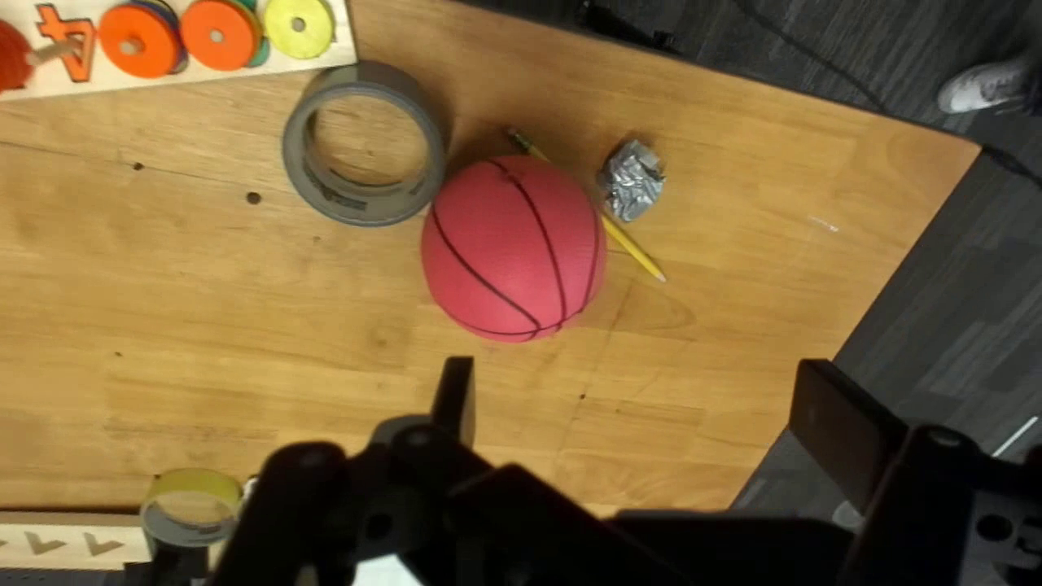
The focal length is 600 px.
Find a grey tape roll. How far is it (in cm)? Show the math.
Position in the image: (360, 204)
Edge pixels: (344, 67), (382, 226)
Size in pixels = √((382 - 344)² + (226 - 67)²) = 163 px
Actual size ≈ 9.4 cm
Distance from the camera = focal length × actual size / size in pixels = 600 × 9.4 / 163 = 34.6 cm
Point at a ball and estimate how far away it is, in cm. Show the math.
Position in the image: (511, 247)
Edge pixels: (514, 156), (514, 342)
Size in pixels = 342 - 156 = 186 px
Actual size ≈ 11.0 cm
Distance from the camera = focal length × actual size / size in pixels = 600 × 11.0 / 186 = 35.5 cm
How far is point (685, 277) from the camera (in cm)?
49.0
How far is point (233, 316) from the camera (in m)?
0.455
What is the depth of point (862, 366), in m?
1.907
